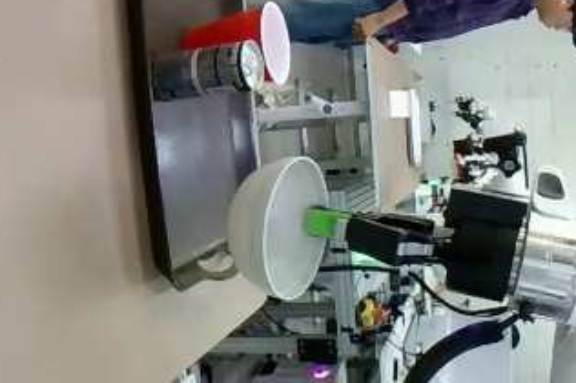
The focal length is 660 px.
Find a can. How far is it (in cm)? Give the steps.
Pixel: (223, 66)
Opposite edges: (203, 47), (211, 94)
Size in pixels = sqrt((211 - 203)^2 + (94 - 47)^2) = 48 px
True size ≈ 4.9 cm
Distance = focal length * true size / size in pixels = 660 * 4.9 / 48 = 67.4 cm
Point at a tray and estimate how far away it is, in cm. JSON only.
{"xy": [199, 143], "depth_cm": 78.9}
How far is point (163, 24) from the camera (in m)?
0.690
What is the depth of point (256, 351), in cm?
265.0
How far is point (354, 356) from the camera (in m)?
2.314
